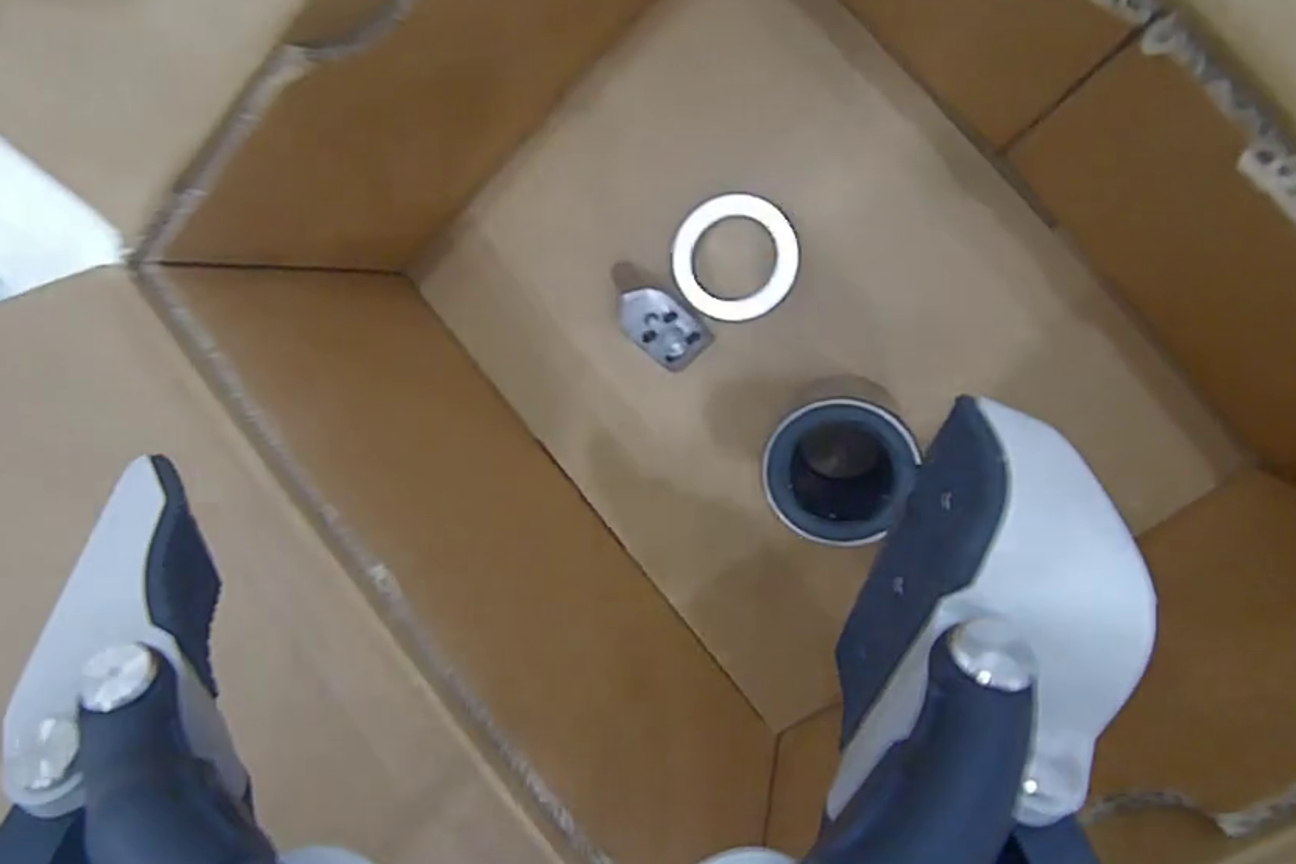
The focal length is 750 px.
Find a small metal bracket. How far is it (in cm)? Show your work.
Location: (662, 325)
Edge pixels: (620, 290), (698, 357)
Apparent span = √((698 − 620)² + (357 − 290)²) = 103 px
True span ≈ 4.5 cm
Depth = focal length × true span ÷ apparent span = 750 × 4.5 ÷ 103 = 32.8 cm
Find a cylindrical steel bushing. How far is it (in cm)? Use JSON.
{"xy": [836, 473], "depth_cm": 31.0}
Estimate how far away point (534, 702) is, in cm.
23.9
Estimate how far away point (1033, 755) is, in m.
0.073
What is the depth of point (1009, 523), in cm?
7.8
